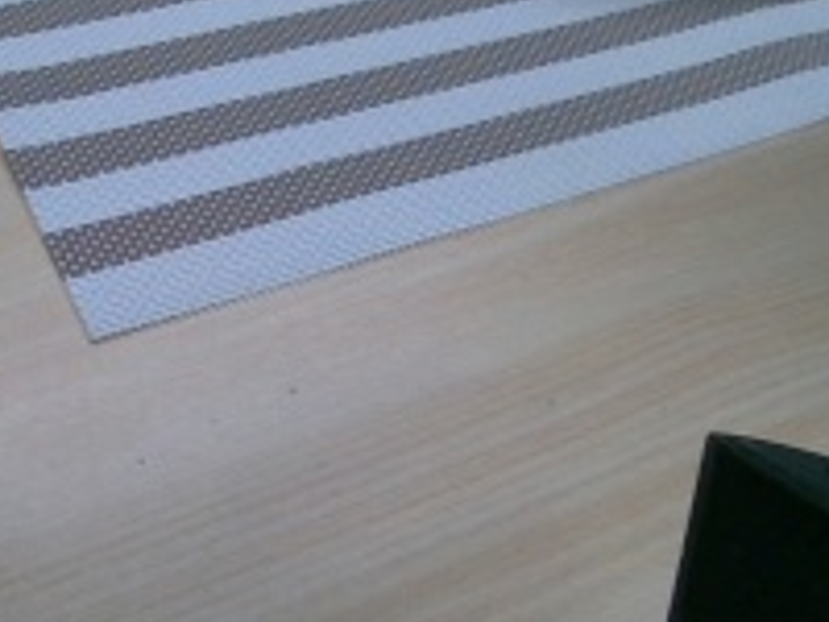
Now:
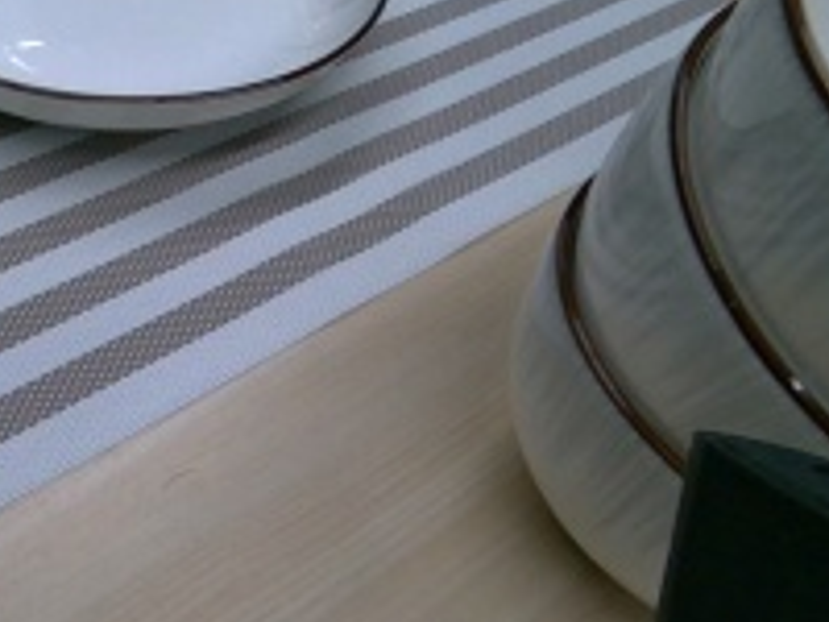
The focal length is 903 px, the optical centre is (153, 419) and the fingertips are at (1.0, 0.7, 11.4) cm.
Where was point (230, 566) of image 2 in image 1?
[727, 329]
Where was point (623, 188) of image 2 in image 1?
out of view
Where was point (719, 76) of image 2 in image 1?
out of view
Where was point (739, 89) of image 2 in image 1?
out of view
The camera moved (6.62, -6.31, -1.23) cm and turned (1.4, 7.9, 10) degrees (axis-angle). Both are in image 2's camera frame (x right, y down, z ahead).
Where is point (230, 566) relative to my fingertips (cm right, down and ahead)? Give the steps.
Same point in image 1: (727, 329)
Lens distortion: small
Corrected for the turn = (727, 329) rotated by (-1.4, -7.9, -10) degrees = (544, 276)
Parallax in x = 544 - 230 = 314 px
Pixels from centre = 544 - 153 = 391 px
Depth = (focal length × move right - pixels from centre × move ahead) / parallax = (903 × 6.62 - 391 × (-1.23)) / 314 = (5977.86 - (-480.93)) / 314 = 6458.79 / 314 = 20.6 cm
Right of the camera = (x - centre x) × depth / focal length = (230 - 153) × 20.6 / 903 = 1.8 cm
Down from the camera = (y - centre y) × depth / focal length = (566 - 419) × 20.6 / 903 = 3.4 cm
Offset = (right, down, depth) - fingertips = (1.8, 3.4, 20.6) - (1.0, 0.7, 11.4) = (0.8, 2.7, 9.2) cm
Between the fingers? no
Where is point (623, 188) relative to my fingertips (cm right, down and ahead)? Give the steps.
Same point in image 1: out of view, so can't triangulate
Estimated depth ≈ 15.8 cm
Right of the camera = (x - centre x) × depth / focal length = (623 - 153) × 15.8 / 903 = 8.2 cm
Down from the camera = (y - centre y) × depth / focal length = (188 - 419) × 15.8 / 903 = -4.0 cm
Offset = (right, down, depth) - fingertips = (8.2, -4.0, 15.8) - (1.0, 0.7, 11.4) = (7.2, -4.7, 4.4) cm
Between the fingers? no
